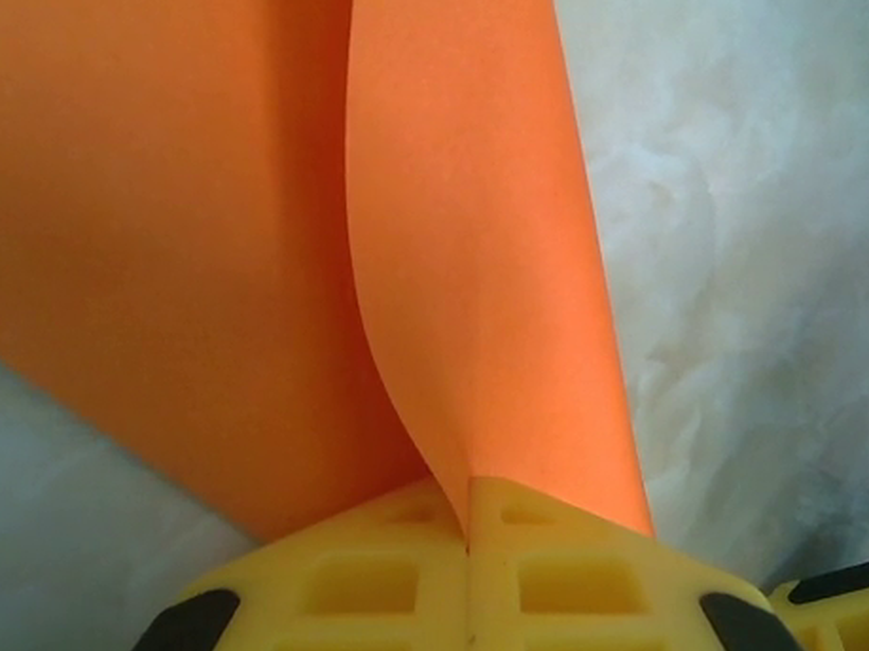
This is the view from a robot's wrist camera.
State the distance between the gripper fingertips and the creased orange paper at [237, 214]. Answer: About 0.048 m
